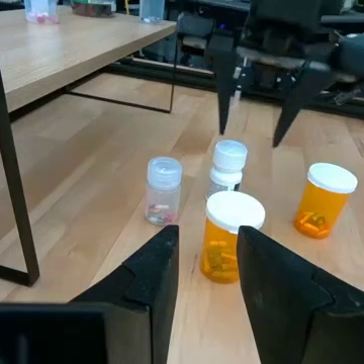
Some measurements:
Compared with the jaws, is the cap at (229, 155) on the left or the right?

right

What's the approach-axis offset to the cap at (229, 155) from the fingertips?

21.4 cm

